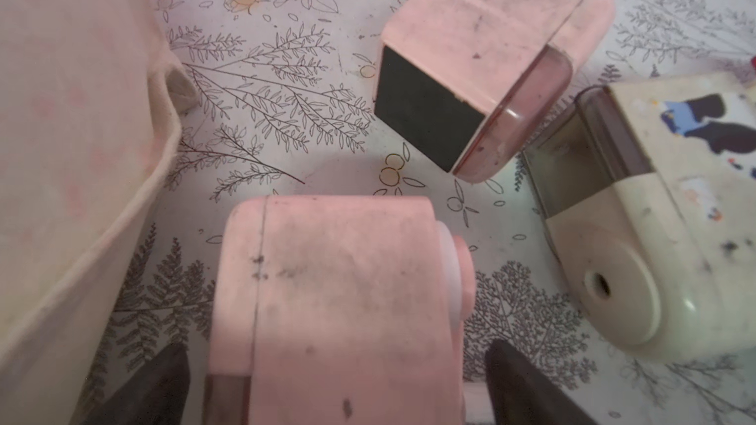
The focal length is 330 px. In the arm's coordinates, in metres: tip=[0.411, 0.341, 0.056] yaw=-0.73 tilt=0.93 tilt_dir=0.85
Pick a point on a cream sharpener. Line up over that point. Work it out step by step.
Cream sharpener: pixel (637, 244)
Where the gripper would land: (337, 365)
Error right in the image ≈ 0.093 m
Error up in the image ≈ 0.032 m
Image right, in the arm's axes = (cos(yaw), sin(yaw)) = (cos(-0.73), sin(-0.73)) = (0.745, -0.667)
Image up, in the arm's axes = (-sin(yaw), cos(yaw)) = (0.667, 0.745)
Move = error right × image right + error up × image up = 0.093 × (0.745, -0.667) + 0.032 × (0.667, 0.745) = (0.091, -0.038) m
New position = tip + move = (0.411, 0.341) + (0.091, -0.038) = (0.502, 0.303) m
Length of the move = √(0.091² + (-0.038)²) = 0.099 m
Lined up before the move (within 0.02 m)? 0.099 ≥ 0.02, so no
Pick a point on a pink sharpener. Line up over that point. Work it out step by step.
Pink sharpener: pixel (339, 295)
Where the gripper would land: (337, 365)
Error right in the image ≈ 0.001 m
Error up in the image ≈ 0.016 m
Image right, in the arm's axes = (cos(yaw), sin(yaw)) = (cos(-0.73), sin(-0.73)) = (0.745, -0.667)
Image up, in the arm's axes = (-sin(yaw), cos(yaw)) = (0.667, 0.745)
Move = error right × image right + error up × image up = 0.001 × (0.745, -0.667) + 0.016 × (0.667, 0.745) = (0.011, 0.011) m
New position = tip + move = (0.411, 0.341) + (0.011, 0.011) = (0.422, 0.352) m
Length of the move = √(0.011² + 0.011²) = 0.016 m
Lined up before the move (within 0.02 m)? 0.016 < 0.02, so yes
